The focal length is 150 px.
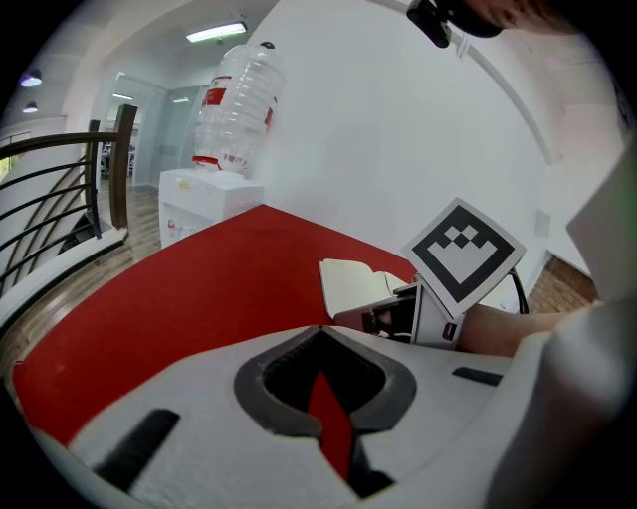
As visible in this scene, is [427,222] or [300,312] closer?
[300,312]

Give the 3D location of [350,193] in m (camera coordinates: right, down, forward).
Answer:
(0.134, -0.258, 0.606)

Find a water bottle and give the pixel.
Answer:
(234, 109)

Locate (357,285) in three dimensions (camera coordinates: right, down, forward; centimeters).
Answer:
(8.1, 6.7, 30.4)

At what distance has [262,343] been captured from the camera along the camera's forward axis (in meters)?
0.075

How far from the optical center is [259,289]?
0.210 m

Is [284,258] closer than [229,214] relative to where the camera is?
Yes

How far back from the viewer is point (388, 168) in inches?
21.86

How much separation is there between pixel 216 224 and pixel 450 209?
0.430 m

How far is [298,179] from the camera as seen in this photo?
0.590 meters

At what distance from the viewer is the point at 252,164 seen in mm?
555

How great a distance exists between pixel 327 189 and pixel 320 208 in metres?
0.086

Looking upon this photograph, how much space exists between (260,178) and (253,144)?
6.11 inches

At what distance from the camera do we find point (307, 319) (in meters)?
0.195

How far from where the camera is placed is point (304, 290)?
24.6cm

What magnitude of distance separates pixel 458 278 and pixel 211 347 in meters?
0.210

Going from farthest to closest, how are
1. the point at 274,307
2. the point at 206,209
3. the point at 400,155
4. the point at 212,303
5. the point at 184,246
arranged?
the point at 400,155 > the point at 206,209 > the point at 184,246 > the point at 274,307 > the point at 212,303

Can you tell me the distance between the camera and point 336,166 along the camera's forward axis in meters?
0.564

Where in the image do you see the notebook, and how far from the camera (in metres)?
(348, 283), 0.302 metres
